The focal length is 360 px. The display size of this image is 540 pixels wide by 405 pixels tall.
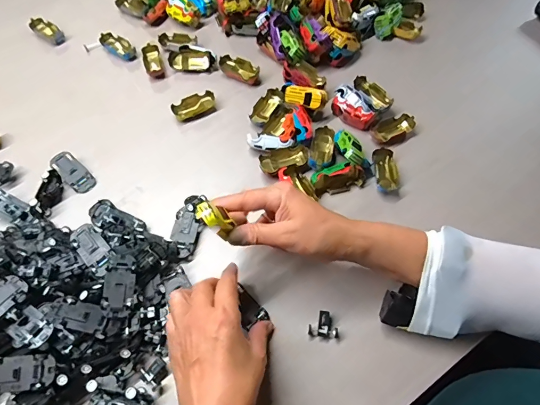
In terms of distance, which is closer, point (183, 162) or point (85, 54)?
point (183, 162)

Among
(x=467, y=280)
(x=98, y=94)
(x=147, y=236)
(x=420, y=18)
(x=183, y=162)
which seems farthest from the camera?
(x=420, y=18)

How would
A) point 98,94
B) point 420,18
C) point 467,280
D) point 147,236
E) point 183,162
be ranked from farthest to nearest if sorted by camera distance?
point 420,18 > point 98,94 > point 183,162 > point 147,236 > point 467,280

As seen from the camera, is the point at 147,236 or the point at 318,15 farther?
the point at 318,15

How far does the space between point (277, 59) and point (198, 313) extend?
431 millimetres

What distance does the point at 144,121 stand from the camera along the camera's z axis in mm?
543

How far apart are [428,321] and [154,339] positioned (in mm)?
276

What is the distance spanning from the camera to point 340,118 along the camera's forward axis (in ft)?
1.750

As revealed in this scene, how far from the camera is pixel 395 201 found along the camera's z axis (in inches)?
18.45

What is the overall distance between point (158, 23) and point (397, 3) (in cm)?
40.6

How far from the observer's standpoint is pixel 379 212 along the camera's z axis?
46.9cm

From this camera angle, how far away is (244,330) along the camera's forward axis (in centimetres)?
38.2

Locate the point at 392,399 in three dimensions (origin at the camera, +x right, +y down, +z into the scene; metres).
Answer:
(0.122, 0.196, 0.354)

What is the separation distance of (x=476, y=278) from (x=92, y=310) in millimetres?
377

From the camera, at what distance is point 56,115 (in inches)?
21.39

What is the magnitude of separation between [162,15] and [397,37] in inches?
15.81

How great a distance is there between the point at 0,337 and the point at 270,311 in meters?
0.266

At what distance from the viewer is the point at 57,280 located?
383 mm

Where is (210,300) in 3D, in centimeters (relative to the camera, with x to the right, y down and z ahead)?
(-5.6, 9.3, 34.1)

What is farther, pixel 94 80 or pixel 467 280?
pixel 94 80

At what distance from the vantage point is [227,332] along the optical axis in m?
0.302

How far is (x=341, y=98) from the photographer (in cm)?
52.3

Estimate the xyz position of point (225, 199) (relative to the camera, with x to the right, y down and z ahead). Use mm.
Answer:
(-44, -2, 352)
